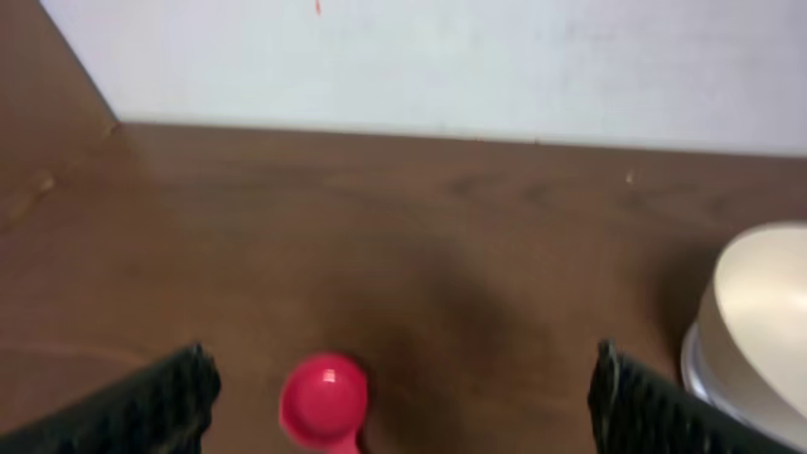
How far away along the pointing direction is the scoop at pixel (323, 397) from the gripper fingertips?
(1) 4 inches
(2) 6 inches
2
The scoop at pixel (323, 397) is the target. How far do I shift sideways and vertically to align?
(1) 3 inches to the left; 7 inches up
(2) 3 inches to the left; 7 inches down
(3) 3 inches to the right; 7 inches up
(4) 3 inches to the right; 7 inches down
2
